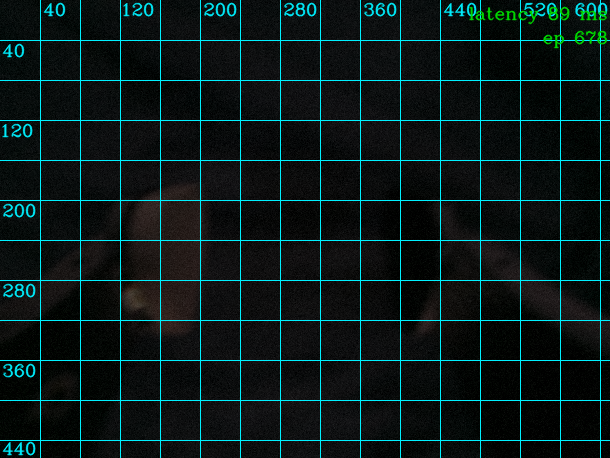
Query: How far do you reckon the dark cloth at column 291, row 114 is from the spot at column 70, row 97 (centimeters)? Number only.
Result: 12.3
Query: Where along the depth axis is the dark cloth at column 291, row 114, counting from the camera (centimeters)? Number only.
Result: 17.0
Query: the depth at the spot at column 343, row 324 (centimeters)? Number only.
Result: 16.2
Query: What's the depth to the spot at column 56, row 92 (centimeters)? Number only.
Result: 18.5
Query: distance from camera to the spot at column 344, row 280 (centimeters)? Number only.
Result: 16.5
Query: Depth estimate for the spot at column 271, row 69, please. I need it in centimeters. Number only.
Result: 17.1
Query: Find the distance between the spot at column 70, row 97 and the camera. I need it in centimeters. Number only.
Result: 18.4
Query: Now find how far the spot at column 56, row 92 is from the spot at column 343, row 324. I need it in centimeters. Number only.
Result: 19.6
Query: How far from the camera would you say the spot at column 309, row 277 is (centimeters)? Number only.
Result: 16.7
